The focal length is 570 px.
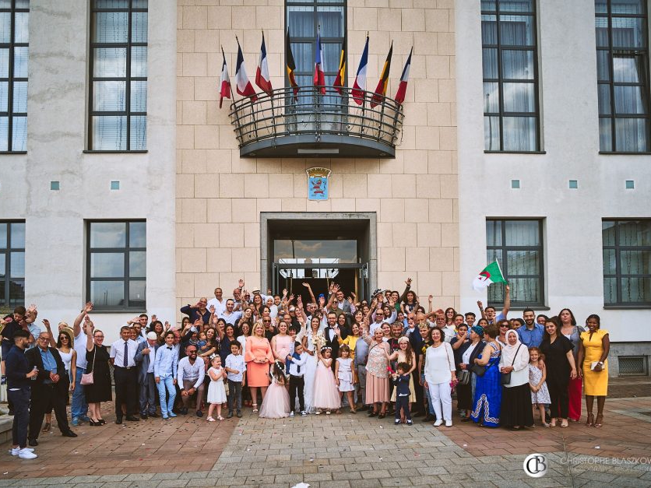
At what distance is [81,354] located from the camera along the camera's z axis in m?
10.3

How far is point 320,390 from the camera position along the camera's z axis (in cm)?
1075

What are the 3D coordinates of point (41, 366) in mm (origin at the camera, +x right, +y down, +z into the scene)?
(-4293, 1861, 8580)

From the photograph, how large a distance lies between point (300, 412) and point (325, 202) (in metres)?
6.43

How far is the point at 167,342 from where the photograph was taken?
10885 mm

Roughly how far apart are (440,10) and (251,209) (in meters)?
7.71

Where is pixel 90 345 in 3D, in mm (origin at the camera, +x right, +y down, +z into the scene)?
(-4239, 1827, 10253)

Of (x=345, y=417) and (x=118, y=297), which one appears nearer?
(x=345, y=417)

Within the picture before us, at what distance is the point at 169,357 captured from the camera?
10.9 metres

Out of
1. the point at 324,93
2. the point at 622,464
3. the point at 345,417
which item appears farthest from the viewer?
the point at 324,93

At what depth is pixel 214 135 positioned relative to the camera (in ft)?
51.0

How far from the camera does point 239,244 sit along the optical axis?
50.4ft

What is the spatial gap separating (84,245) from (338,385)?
8529 mm

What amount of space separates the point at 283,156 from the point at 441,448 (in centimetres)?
962

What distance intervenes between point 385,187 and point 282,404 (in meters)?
7.24

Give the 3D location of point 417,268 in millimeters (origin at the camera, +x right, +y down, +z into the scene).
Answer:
(2504, 677, 15532)

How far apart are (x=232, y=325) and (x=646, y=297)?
39.6 feet

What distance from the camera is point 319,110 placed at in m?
15.0

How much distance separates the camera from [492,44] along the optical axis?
16.6m

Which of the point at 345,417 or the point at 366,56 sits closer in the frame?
the point at 345,417

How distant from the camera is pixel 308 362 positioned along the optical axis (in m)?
11.1

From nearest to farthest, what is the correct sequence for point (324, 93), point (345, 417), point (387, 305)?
point (345, 417)
point (387, 305)
point (324, 93)

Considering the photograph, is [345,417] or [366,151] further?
[366,151]
